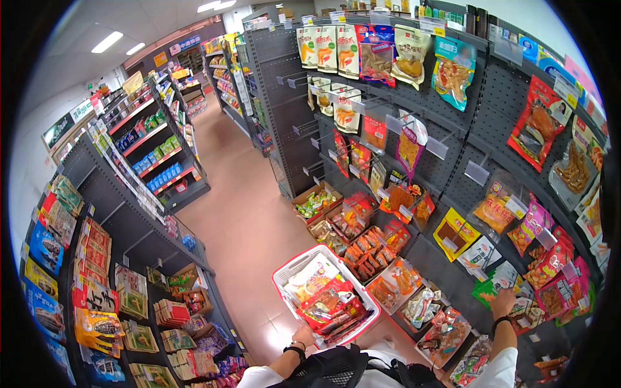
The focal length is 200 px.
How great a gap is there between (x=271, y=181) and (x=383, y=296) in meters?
1.50

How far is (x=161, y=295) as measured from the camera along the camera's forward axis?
0.93 m

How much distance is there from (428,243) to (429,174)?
1.381ft

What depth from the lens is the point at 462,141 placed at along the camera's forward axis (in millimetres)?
515

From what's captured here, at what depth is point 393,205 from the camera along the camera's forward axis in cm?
98.4

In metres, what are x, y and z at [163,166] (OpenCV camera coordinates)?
(-1.583, -0.328, 1.664)

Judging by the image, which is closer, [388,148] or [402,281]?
[388,148]

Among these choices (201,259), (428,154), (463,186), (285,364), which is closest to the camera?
(285,364)

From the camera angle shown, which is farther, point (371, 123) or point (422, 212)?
point (422, 212)

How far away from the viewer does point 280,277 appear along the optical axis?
33.92 inches

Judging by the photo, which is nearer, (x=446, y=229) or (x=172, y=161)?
(x=446, y=229)

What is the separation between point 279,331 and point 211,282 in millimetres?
660

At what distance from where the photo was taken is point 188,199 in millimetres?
2001

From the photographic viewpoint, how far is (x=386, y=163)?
0.94 meters

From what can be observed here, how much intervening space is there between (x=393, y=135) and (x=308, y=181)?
92.7 cm

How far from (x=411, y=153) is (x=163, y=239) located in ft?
4.82

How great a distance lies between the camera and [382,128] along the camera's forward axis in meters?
0.68

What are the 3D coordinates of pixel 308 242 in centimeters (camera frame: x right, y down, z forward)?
(-3.2, 39.9, 173.8)

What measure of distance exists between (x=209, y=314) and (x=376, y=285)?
3.927 feet

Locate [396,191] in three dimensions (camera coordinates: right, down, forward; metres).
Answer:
(0.409, -0.029, 0.912)

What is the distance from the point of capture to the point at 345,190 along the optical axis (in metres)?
1.43

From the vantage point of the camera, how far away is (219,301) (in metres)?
1.25

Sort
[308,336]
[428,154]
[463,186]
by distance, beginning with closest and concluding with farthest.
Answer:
[308,336] → [463,186] → [428,154]
